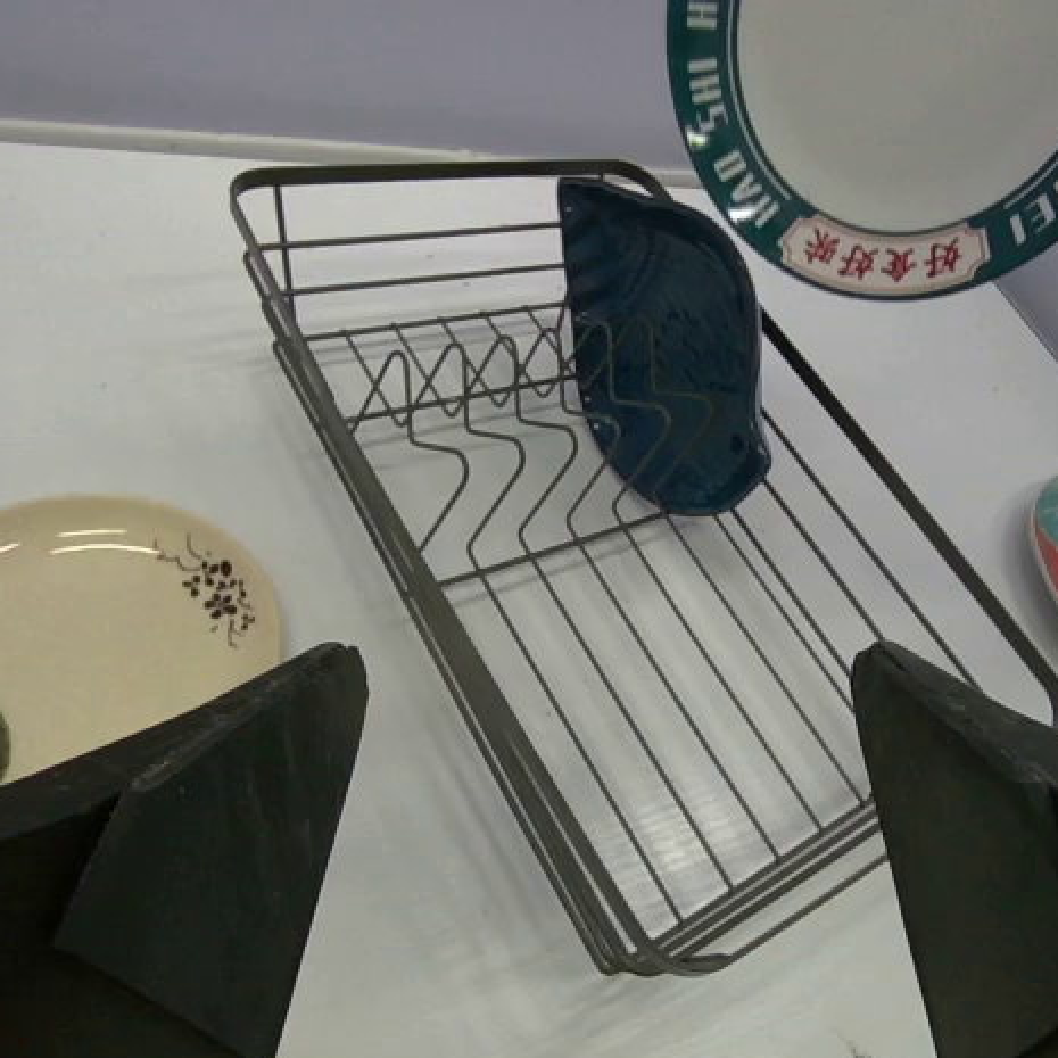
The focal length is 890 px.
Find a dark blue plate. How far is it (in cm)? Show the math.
Pixel: (660, 290)
Opposite edges: (653, 199), (684, 514)
Size in pixels = sqrt((684 - 653)^2 + (514 - 199)^2) = 317 px
Actual size ≈ 16.8 cm
Depth = focal length * actual size / size in pixels = 890 * 16.8 / 317 = 47.2 cm
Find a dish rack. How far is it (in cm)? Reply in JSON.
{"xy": [645, 660], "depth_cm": 47.3}
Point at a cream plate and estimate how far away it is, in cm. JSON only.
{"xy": [98, 615], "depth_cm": 38.1}
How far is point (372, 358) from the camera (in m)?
0.524
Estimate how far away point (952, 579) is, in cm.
59.6
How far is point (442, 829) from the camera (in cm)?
38.7
